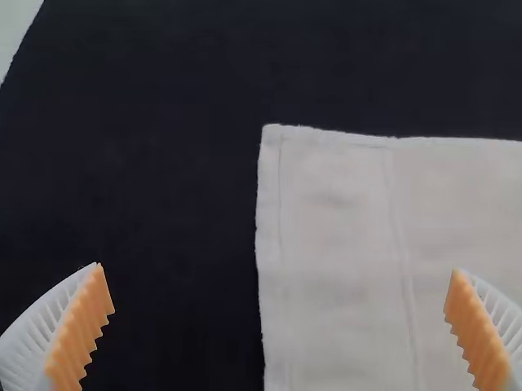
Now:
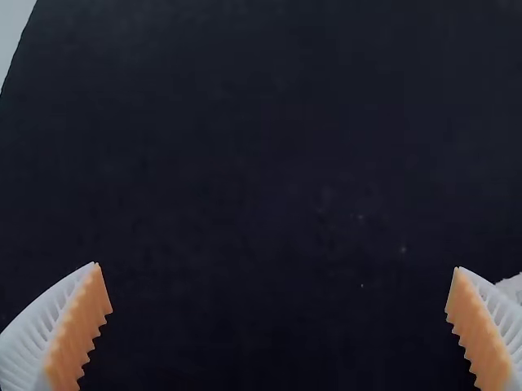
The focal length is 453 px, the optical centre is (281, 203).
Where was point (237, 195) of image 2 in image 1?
[237, 212]
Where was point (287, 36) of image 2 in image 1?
[326, 37]
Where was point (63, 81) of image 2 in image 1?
[82, 43]
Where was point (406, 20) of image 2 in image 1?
[454, 44]
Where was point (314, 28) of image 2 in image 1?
[357, 33]
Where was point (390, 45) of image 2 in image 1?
[432, 69]
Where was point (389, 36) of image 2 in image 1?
[433, 58]
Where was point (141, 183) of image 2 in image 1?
[140, 178]
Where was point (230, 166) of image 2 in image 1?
[236, 178]
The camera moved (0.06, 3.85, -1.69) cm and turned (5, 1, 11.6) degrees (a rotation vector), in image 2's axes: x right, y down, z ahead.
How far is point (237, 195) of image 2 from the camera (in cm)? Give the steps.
Same point in image 1: (237, 212)
Lens distortion: small
Corrected for the turn = (237, 212) rotated by (-5, -1, -11.6) degrees = (235, 261)
Shift in y = 261 − 195 = 66 px
Pixels from centre = 261 − 203 = 58 px
Depth = (focal length × move down − pixels from centre × move ahead) ÷ shift = (453 × 3.85 − 58 × (-1.69)) ÷ 66 = (1744.05 − (-98.02)) ÷ 66 = 1842.07 ÷ 66 = 27.9 cm
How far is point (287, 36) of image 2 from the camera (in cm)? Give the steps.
Same point in image 1: (326, 37)
Lens distortion: too large to triangulate
Estimated depth ≈ 38.3 cm
